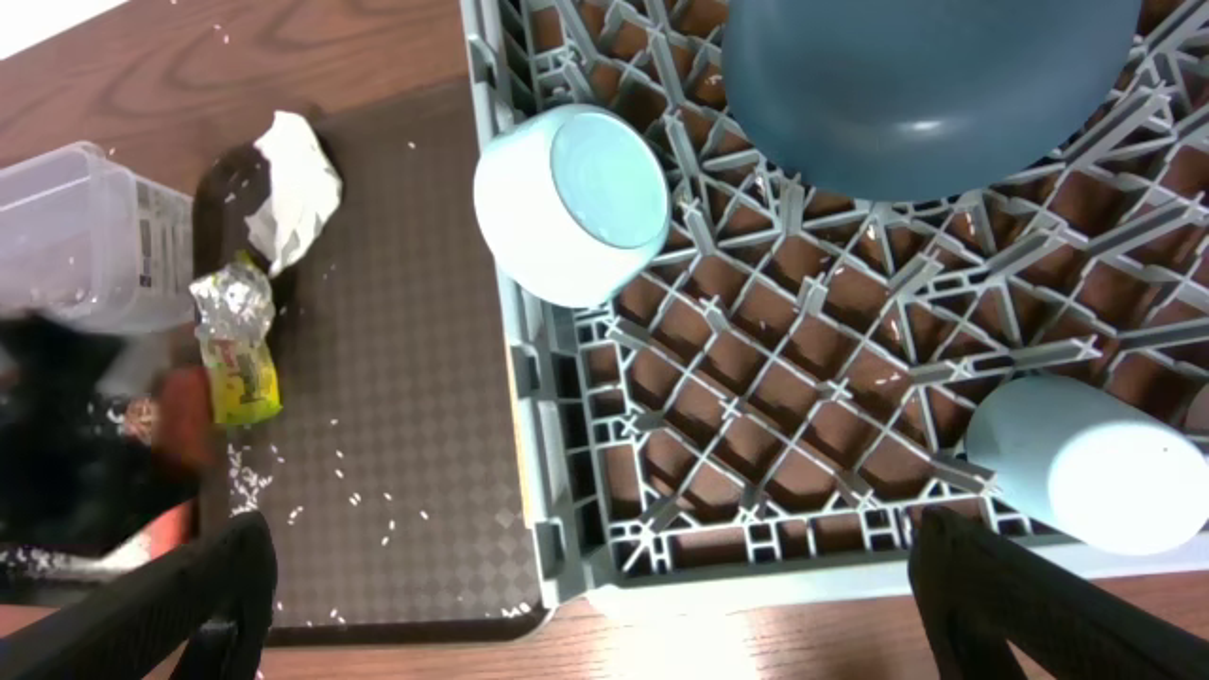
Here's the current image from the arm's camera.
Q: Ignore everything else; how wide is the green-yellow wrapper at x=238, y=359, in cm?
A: 5.5 centimeters
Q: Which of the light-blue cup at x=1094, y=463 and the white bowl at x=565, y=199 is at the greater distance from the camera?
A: The white bowl
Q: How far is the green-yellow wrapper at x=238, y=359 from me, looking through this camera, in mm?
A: 490 millimeters
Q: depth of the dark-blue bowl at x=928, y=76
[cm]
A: 28.1 centimeters
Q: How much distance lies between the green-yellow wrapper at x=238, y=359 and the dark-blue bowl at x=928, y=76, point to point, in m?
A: 0.508 meters
